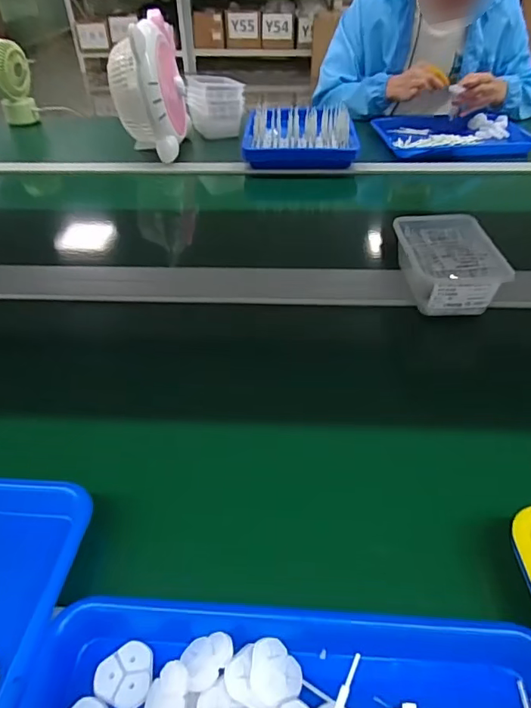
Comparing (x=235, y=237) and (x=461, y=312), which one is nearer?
(x=461, y=312)

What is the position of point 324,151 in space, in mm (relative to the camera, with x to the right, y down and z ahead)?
(124, -427, 1013)

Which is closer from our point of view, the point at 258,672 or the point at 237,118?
the point at 258,672

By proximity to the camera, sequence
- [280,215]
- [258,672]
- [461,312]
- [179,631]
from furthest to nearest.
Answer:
[280,215], [461,312], [179,631], [258,672]

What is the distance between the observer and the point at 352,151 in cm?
100.3

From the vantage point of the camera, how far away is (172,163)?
105.6 cm

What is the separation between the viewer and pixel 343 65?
4.360 ft

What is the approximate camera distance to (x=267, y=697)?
0.290 meters

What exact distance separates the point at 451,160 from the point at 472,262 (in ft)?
1.994

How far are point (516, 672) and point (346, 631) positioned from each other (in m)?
0.111

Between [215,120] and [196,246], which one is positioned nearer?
[215,120]

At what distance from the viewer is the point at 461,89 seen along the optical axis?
3.827 ft

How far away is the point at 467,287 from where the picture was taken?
58.0 cm

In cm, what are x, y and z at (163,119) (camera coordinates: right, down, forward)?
(-21.5, -49.3, 100.7)

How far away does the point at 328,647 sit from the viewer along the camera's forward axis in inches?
12.79

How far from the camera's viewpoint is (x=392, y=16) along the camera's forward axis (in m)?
1.285

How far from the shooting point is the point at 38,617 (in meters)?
0.319

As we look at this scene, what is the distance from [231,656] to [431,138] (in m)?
1.138

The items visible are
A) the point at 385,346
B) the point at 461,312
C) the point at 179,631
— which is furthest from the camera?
the point at 385,346

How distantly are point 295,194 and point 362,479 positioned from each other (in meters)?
0.682

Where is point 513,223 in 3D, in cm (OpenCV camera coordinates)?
(89.3, -47.0, 172.9)

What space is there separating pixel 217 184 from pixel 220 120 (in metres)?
0.176

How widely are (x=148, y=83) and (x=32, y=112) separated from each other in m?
0.586
